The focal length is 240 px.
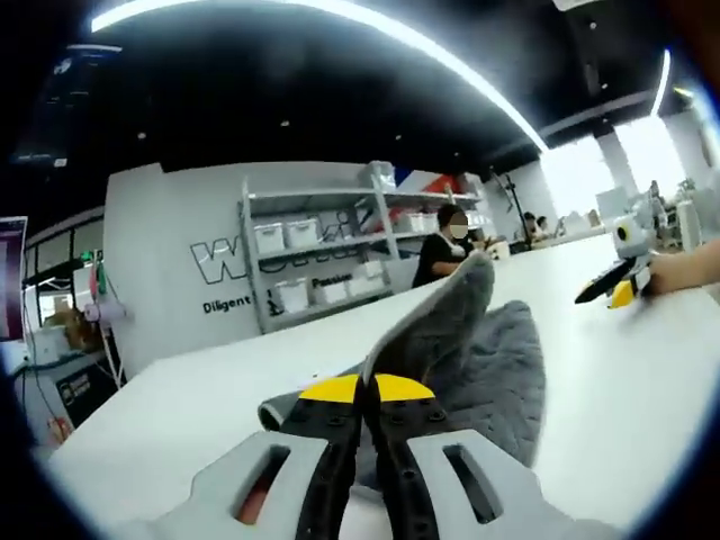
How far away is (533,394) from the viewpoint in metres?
0.134

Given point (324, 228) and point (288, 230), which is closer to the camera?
point (288, 230)

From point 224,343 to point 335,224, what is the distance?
2.040 metres

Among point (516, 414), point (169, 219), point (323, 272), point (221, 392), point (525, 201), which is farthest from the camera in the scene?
point (525, 201)

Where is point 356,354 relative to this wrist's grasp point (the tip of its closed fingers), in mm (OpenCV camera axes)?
(-13, 110, 305)

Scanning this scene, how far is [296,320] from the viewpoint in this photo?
2.539m

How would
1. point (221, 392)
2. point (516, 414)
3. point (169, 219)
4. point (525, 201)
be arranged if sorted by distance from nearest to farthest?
point (516, 414)
point (221, 392)
point (169, 219)
point (525, 201)

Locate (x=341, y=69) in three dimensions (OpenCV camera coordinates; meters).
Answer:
(-0.221, -1.922, 1.683)

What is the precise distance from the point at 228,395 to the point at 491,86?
321.2 centimetres

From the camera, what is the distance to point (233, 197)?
2.437 m

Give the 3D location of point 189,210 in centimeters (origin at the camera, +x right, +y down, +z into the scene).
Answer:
(-196.0, -65.9, 209.3)

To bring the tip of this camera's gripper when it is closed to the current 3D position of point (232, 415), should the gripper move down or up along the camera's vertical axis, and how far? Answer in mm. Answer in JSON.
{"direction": "down", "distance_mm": 146}

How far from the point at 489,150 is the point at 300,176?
382.3 centimetres

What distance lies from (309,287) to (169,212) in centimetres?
192.8

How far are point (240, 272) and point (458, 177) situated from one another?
4.870m

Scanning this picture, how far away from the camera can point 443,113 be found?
107.87 inches

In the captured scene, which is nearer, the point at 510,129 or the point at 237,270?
the point at 237,270

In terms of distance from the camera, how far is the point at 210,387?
0.348 metres

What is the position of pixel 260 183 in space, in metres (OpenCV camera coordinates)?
(-1.297, -1.069, 2.645)

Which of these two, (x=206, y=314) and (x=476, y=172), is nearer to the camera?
(x=206, y=314)

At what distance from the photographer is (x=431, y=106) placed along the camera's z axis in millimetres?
2559

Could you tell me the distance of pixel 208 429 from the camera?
0.200m

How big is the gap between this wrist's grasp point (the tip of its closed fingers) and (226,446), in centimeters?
20.4

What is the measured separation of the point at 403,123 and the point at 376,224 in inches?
60.25

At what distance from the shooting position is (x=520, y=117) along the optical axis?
8.155 ft

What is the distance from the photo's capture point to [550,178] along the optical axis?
4.123 metres

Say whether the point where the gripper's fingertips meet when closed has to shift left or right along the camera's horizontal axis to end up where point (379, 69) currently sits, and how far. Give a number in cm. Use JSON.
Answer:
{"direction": "right", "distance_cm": 15.7}
